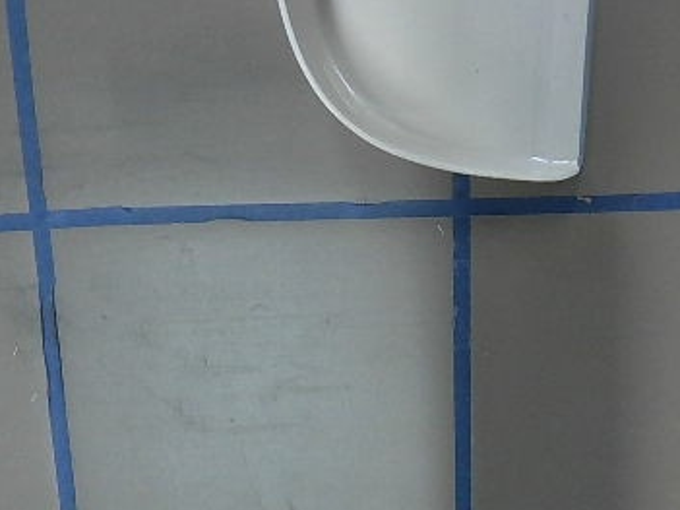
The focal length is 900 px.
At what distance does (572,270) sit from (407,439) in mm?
138

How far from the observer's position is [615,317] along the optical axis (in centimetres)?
51.5

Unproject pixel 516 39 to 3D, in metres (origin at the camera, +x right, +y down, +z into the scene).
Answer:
(0.093, -0.113, 0.475)

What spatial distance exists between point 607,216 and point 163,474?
0.300 meters

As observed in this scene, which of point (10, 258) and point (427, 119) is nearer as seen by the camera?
point (427, 119)

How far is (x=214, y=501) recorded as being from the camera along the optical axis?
1.743 feet

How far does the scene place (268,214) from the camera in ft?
1.702

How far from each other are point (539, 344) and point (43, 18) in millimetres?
332

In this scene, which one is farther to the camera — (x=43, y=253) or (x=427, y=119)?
(x=43, y=253)

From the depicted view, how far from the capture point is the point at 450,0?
0.474 m

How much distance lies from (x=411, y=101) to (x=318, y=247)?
0.101 m

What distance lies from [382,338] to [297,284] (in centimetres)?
5.9

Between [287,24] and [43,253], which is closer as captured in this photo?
[287,24]

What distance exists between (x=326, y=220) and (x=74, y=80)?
158mm

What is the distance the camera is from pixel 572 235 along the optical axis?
1.676 ft

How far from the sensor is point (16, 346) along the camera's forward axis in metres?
0.528

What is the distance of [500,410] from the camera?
521mm

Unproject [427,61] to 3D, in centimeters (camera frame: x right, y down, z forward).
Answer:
(4.6, -10.2, 47.5)

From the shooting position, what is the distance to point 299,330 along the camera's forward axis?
52.2cm

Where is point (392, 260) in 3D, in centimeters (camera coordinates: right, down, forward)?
(3.0, 0.3, 51.8)

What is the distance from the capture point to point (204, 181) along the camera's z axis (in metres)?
0.520
